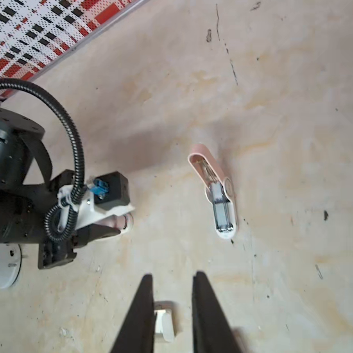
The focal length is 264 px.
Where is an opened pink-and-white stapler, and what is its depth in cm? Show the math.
Position in the image: (216, 193)
Edges: (198, 143), (235, 234)
Apparent size = √((235 − 198)² + (234 − 143)²) = 98 px
Real size ≈ 10.8 cm
Distance = focal length × real size / apparent size = 264 × 10.8 / 98 = 29.1 cm
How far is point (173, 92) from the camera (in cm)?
42.5
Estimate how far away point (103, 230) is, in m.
0.349
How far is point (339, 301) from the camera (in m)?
0.242
